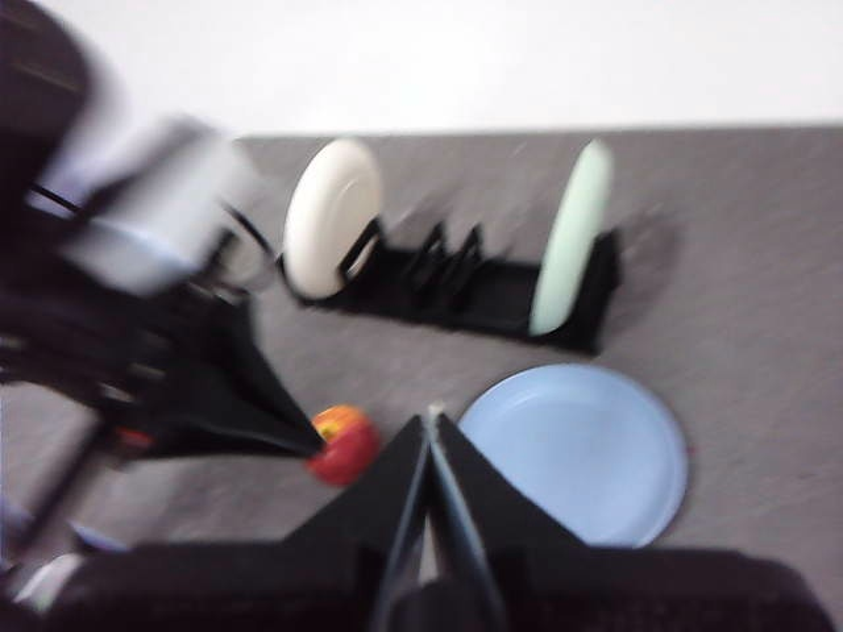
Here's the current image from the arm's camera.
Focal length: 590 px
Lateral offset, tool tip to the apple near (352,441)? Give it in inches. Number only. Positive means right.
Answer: -2.9
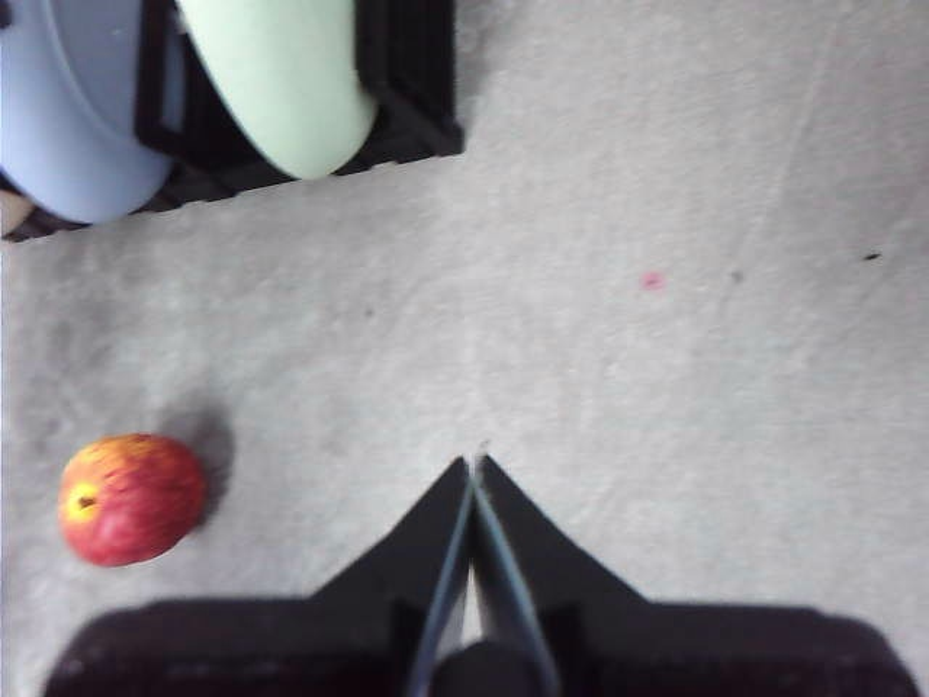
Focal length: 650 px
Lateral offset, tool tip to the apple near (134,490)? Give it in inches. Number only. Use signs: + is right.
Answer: -7.4
